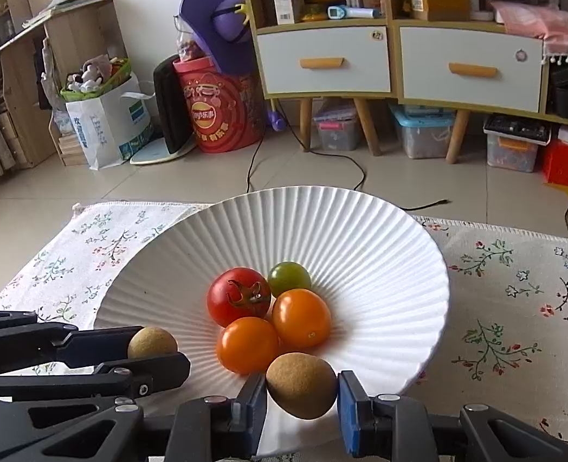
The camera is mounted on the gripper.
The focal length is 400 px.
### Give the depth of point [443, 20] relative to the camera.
33 in

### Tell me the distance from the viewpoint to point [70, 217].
49 in

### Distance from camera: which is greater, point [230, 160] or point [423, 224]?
point [230, 160]

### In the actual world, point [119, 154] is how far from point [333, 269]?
56 in

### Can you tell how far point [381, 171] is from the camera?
42 in

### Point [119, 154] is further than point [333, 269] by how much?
48 in

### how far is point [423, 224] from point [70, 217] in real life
49 in

